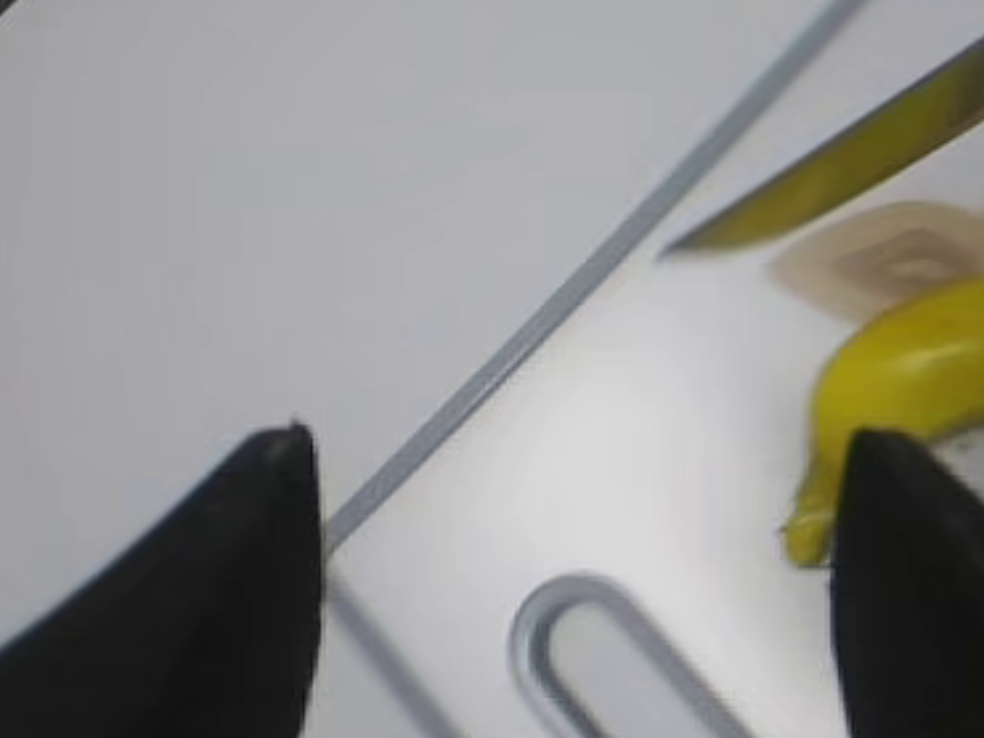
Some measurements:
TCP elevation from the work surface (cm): 24.5
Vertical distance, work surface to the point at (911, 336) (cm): 3.2
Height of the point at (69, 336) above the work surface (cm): 0.0
